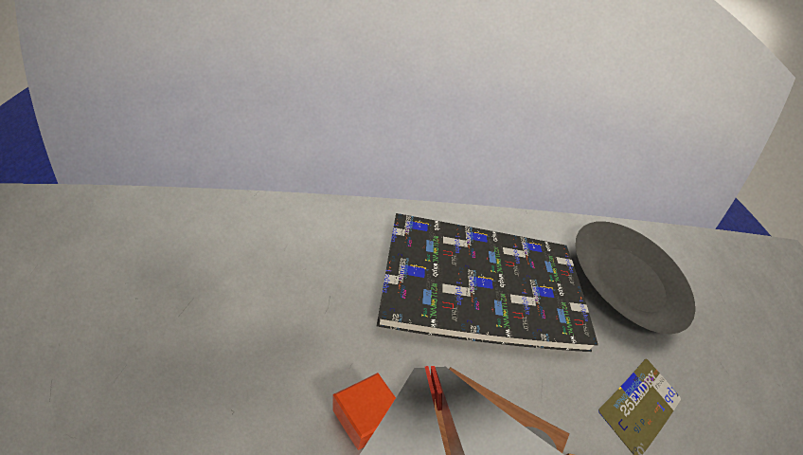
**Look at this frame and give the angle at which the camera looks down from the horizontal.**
About 40°.

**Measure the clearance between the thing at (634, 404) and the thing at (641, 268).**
About 26 mm.

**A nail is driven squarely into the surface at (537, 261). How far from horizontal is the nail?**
About 90°.

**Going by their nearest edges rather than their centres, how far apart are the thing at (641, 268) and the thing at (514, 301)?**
About 6 mm.

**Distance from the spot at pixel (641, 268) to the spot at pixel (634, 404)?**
About 181 mm.

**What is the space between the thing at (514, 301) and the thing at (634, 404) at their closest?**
About 40 mm.

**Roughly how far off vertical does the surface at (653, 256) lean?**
About 71°.

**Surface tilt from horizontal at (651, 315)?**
About 22°.

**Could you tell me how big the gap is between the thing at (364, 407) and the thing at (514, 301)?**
About 51 mm.

